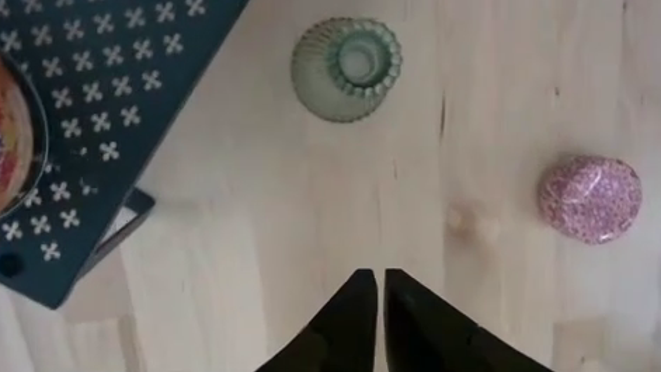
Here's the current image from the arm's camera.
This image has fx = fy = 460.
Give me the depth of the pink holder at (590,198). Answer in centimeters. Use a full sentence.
The camera sees the pink holder at (590,198) at a depth of 32.4 cm.
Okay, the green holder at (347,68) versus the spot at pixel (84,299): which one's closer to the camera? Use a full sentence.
Between the green holder at (347,68) and the spot at pixel (84,299), the one closer to the camera is the green holder at (347,68).
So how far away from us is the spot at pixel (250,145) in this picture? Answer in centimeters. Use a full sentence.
The depth of the spot at pixel (250,145) is 31.7 cm.
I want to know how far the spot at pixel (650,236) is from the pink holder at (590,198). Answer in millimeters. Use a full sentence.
In the real scene, the spot at pixel (650,236) and the pink holder at (590,198) are separated by 99 mm, point to point.
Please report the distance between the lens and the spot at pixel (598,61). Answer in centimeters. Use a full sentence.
Relative to the camera, the spot at pixel (598,61) sits at a depth of 34.3 cm.
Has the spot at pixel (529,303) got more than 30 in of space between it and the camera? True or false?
False
